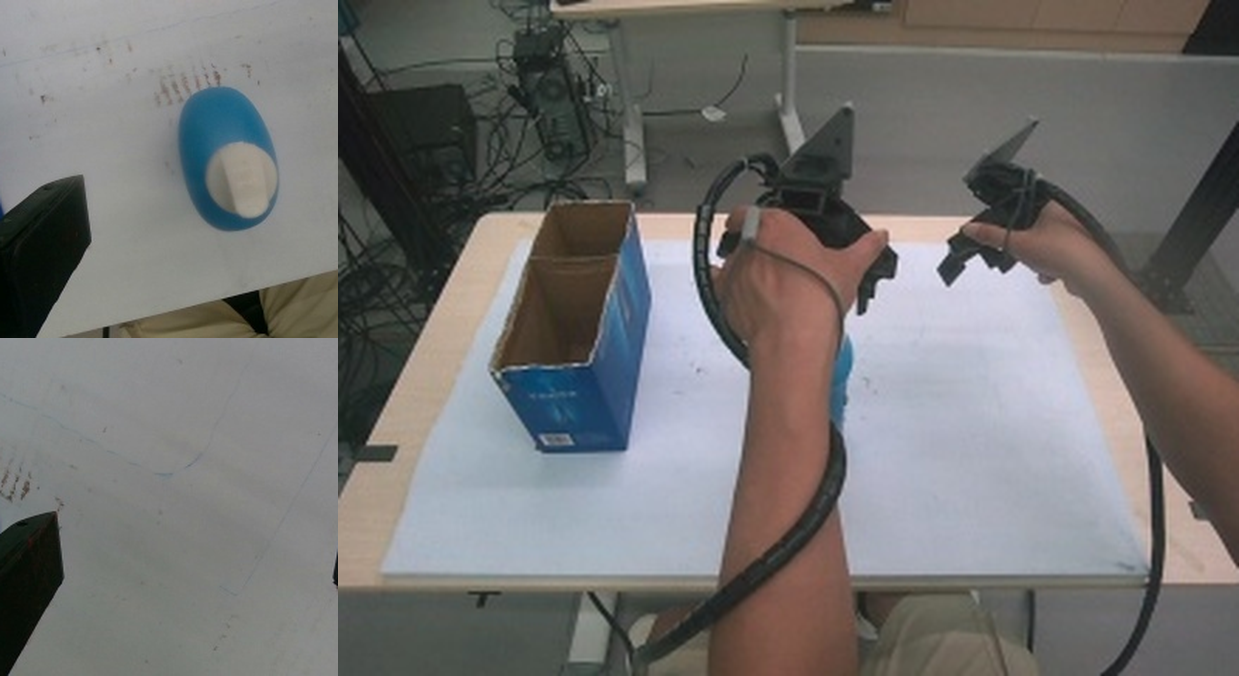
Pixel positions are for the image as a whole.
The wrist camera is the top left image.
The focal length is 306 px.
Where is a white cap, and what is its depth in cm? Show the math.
Pixel: (228, 160)
Edges: (207, 165), (273, 190)
Apparent size = √((273 − 207)² + (190 − 165)²) = 71 px
True size ≈ 3.2 cm
Distance from the camera = focal length × true size ÷ apparent size = 306 × 3.2 ÷ 71 = 13.8 cm
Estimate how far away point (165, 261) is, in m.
0.337
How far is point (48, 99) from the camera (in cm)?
31.3
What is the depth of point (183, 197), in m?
0.331
